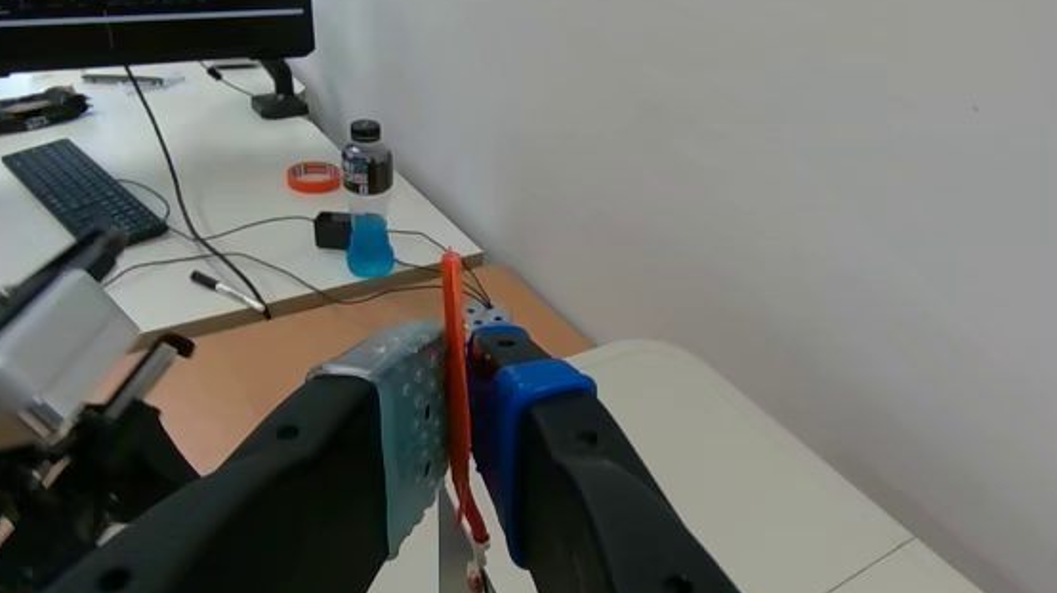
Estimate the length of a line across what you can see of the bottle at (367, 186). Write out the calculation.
True span ≈ 22.0 cm
Endpoints: (366, 120), (369, 275)
Span in pixels = √((369 - 366)² + (275 - 120)²) = 155 px
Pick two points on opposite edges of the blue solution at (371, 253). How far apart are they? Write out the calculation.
True span ≈ 8.7 cm
Endpoints: (371, 214), (371, 275)
Span in pixels = 275 - 214 = 61 px
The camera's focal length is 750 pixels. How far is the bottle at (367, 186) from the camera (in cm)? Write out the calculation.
Depth = focal length · true span / span in pixels = 750 · 22.0 / 155 = 106.5 cm
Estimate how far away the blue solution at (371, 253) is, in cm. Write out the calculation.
Depth = focal length · true span / span in pixels = 750 · 8.7 / 61 = 107.0 cm
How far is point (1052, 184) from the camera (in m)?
0.513
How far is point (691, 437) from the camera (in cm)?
58.2
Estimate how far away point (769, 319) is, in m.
0.754
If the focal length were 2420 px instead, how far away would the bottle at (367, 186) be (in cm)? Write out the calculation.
Depth = focal length · true span / span in pixels = 2420 · 22.0 / 155 = 343.5 cm
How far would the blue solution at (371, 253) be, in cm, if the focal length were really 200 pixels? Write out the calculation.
Depth = focal length · true span / span in pixels = 200 · 8.7 / 61 = 28.5 cm
